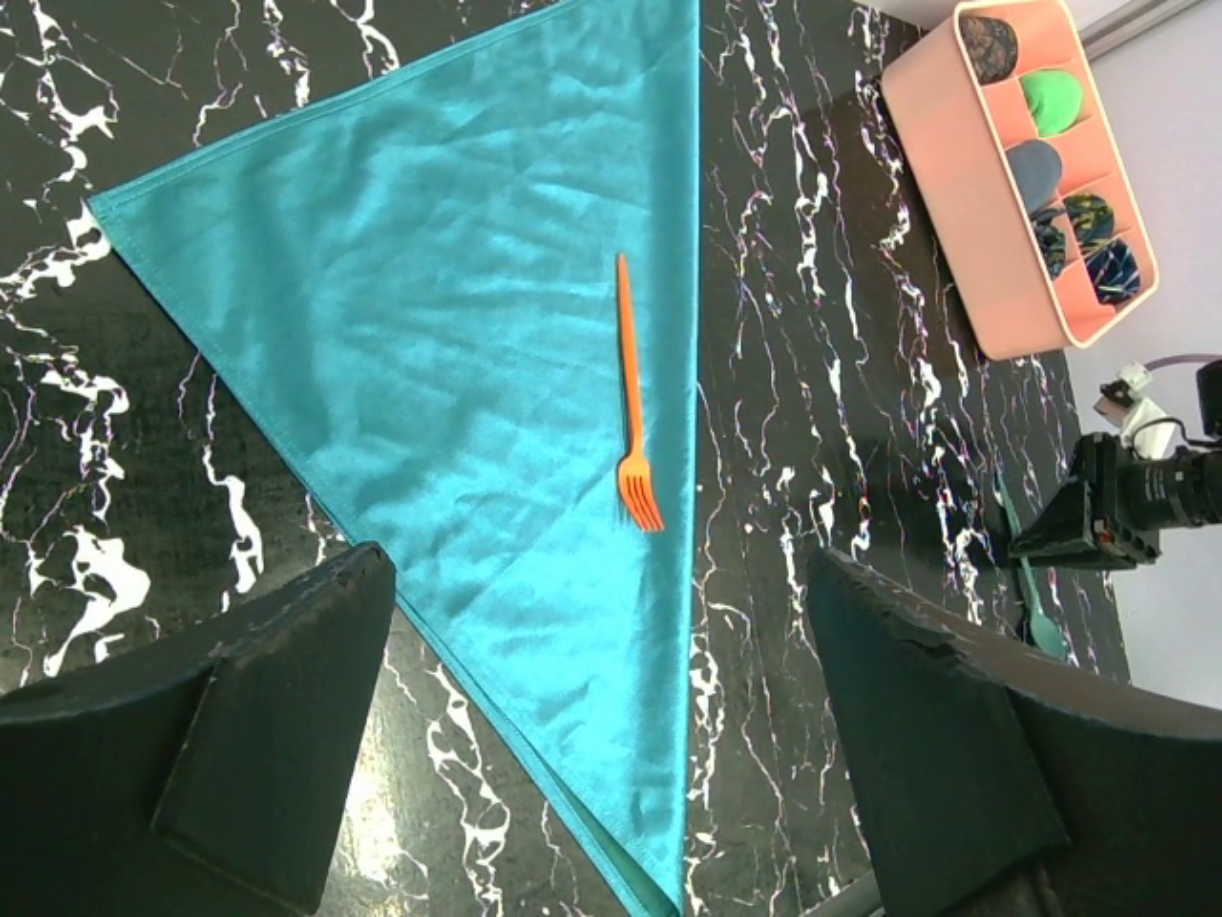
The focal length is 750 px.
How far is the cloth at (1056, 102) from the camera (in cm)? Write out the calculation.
Real span ~ 5.7 cm
Edges: (1046, 71), (1066, 129)
Apparent span = sqrt((1066 - 1046)**2 + (129 - 71)**2) = 61 px
Distance from the camera = focal length * real span / apparent span = 750 * 5.7 / 61 = 70.1 cm
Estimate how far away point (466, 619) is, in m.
0.39
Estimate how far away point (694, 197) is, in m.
0.52
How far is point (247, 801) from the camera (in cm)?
8.7
